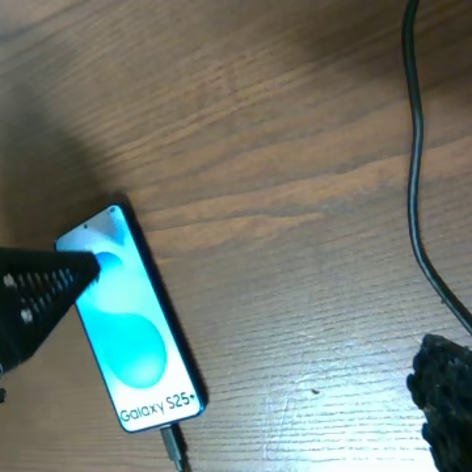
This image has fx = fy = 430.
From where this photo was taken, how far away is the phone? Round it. 30 cm
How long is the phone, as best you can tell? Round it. 16 cm
